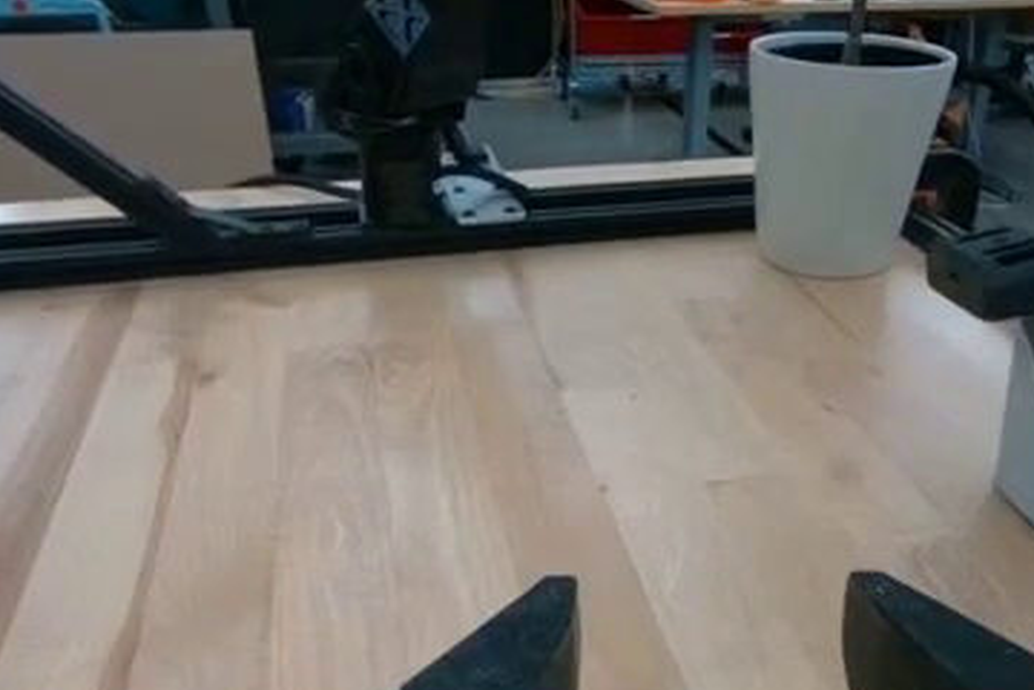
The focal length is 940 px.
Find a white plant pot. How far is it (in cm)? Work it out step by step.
Location: (848, 116)
Opposite edges: (853, 67), (853, 277)
Size in pixels = 277 - 67 = 210 px
Actual size: about 13.6 cm
Depth = focal length * actual size / size in pixels = 940 * 13.6 / 210 = 60.9 cm
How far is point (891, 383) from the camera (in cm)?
51.1
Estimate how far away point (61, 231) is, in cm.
61.6
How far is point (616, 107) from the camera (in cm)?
387.2
